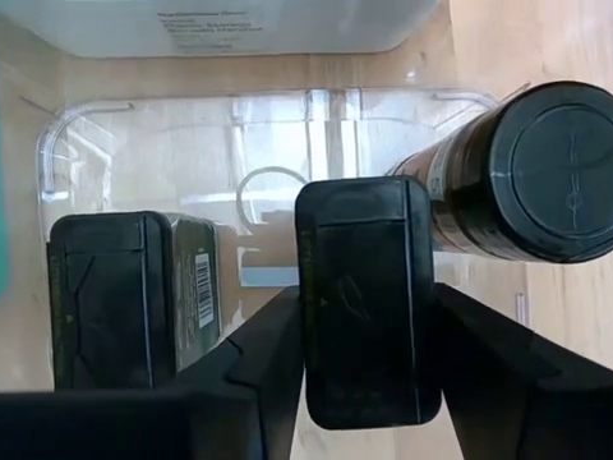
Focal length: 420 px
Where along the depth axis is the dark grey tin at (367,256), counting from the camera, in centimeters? 9.5 cm.
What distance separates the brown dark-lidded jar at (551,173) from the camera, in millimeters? 98 mm.
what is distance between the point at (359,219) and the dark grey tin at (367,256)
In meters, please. 0.009 m.
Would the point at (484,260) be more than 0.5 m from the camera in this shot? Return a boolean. False
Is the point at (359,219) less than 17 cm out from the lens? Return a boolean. True
